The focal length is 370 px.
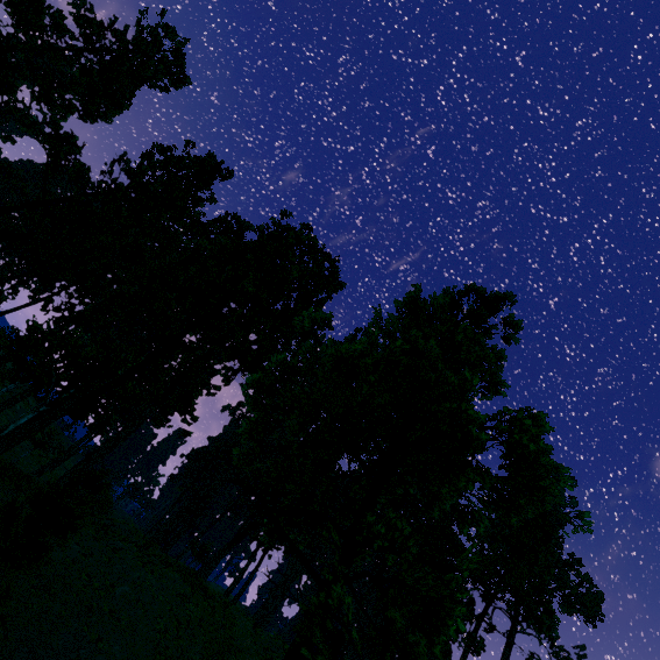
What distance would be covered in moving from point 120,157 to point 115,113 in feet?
31.7

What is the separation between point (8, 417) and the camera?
54560 mm

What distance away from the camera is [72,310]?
2052 inches

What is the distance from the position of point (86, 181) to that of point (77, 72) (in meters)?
8.44

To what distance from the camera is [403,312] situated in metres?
14.4

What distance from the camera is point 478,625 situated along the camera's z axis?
39.5m

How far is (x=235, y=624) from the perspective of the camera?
84.9 feet

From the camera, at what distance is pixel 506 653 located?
58.9 m

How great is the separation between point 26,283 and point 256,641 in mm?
59728

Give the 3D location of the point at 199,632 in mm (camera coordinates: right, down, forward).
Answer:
(-7815, 17977, 21995)

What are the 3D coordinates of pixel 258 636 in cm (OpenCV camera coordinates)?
(-545, 2313, 2820)

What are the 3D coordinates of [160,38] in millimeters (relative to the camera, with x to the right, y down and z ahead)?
(-16324, -27890, 34617)

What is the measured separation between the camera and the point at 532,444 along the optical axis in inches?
329

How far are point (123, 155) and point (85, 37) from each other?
1453cm

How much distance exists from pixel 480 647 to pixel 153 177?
5590cm

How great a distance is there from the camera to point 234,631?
2519cm

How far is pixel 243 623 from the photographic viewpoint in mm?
27945
